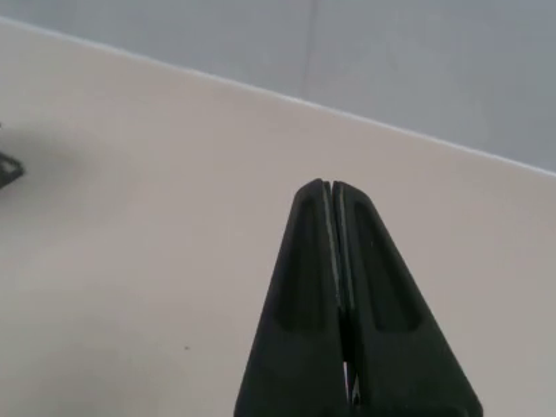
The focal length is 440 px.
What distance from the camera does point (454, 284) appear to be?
0.48 meters

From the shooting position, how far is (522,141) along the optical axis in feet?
1.91

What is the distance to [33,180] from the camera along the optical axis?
1.775ft

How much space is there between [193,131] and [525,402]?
0.53 metres

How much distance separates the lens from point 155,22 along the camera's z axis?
68.5 cm

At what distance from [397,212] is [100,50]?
0.56 meters

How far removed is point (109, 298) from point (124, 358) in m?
0.07

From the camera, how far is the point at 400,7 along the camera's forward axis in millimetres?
541

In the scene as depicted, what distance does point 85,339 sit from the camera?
391 millimetres

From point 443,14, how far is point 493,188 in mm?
246

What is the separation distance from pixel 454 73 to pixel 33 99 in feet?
1.97

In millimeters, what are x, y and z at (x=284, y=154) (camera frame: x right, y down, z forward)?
(9, -77, 630)

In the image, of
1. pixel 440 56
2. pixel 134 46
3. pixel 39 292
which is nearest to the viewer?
pixel 39 292

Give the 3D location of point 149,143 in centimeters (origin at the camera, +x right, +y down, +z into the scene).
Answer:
(-17.8, -9.0, 62.2)

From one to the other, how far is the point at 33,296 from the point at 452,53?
0.54 m

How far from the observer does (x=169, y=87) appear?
721mm

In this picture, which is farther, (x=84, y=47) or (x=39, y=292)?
(x=84, y=47)

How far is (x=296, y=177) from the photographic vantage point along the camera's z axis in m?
0.58

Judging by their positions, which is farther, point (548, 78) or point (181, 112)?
point (181, 112)

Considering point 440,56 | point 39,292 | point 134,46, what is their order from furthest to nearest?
point 134,46 → point 440,56 → point 39,292

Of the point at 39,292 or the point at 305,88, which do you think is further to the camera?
the point at 305,88

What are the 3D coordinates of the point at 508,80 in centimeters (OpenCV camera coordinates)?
(29.1, -16.2, 54.5)

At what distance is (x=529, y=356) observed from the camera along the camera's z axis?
0.42 m
